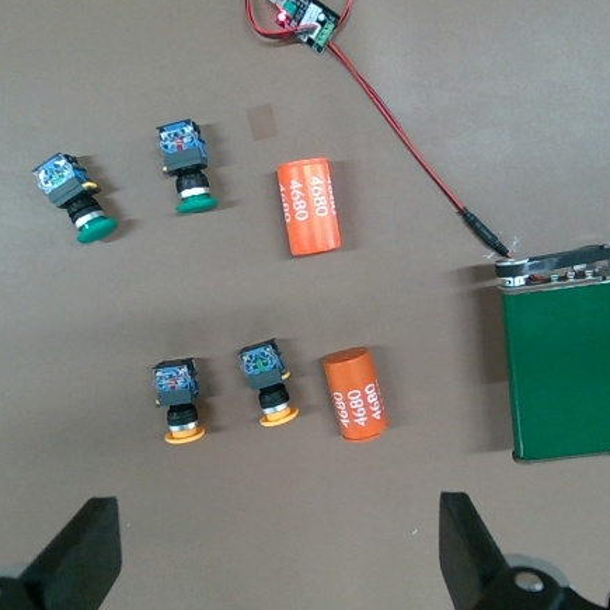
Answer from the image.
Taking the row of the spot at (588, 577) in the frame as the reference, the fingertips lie above it.
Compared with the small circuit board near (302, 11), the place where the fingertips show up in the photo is lower.
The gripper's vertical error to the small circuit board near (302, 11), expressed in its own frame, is 0.29 m up.
